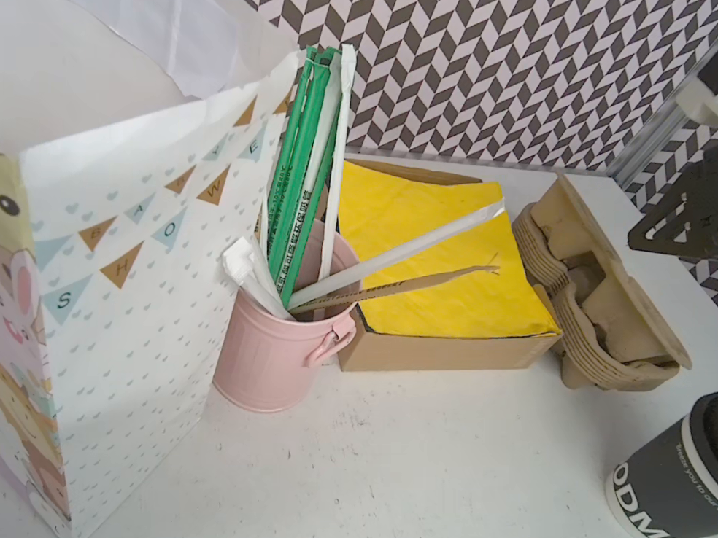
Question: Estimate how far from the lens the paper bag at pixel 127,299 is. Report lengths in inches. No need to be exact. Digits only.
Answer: 7

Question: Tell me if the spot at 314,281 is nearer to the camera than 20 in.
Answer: yep

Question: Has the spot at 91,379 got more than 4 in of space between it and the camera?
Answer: yep

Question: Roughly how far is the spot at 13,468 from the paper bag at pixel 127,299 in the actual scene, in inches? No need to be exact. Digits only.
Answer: 7

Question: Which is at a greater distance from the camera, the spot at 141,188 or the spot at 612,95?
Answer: spot at 612,95

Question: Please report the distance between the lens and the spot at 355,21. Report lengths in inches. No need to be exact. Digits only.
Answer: 22

